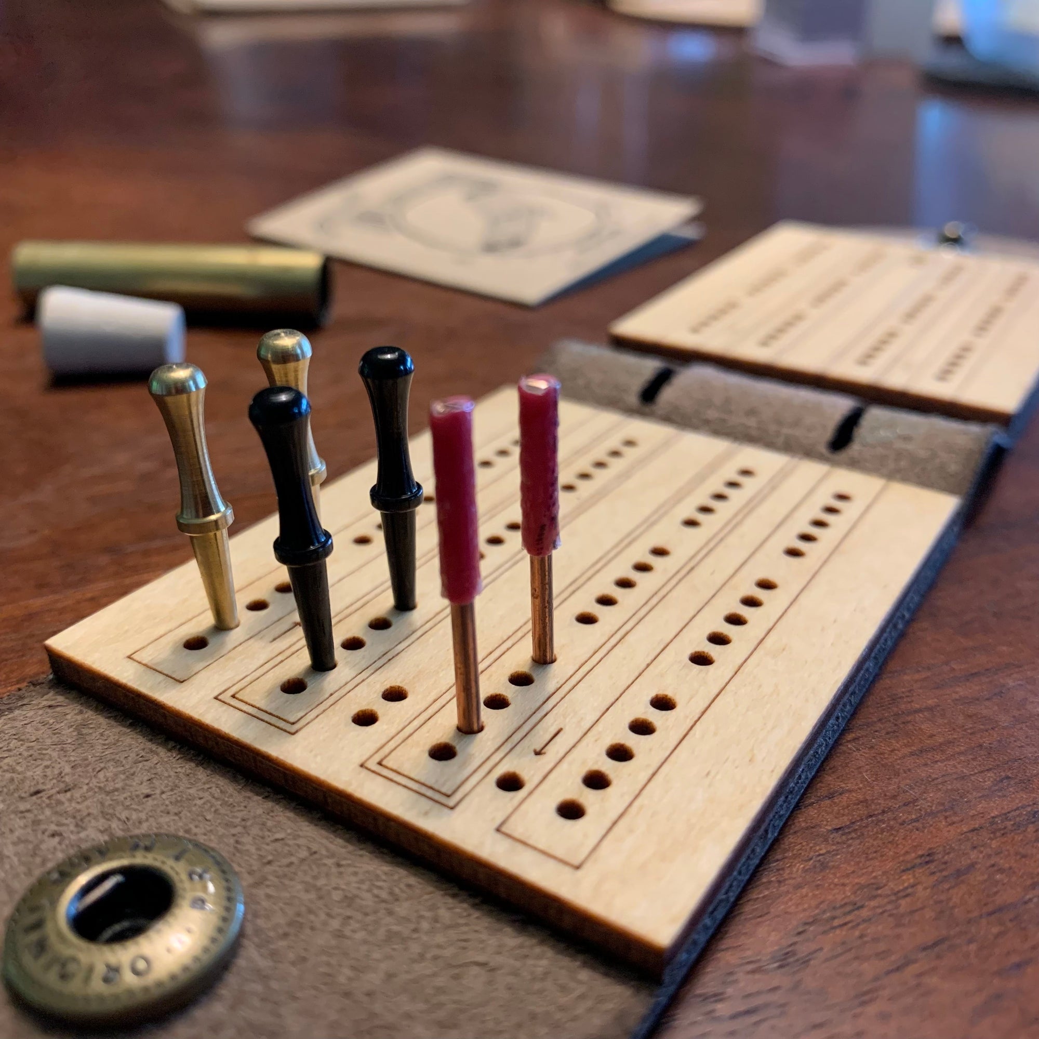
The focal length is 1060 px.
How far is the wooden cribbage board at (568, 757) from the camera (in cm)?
9.1
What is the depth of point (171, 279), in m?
0.182
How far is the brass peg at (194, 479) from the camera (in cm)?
9.2
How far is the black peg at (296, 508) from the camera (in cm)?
8.5
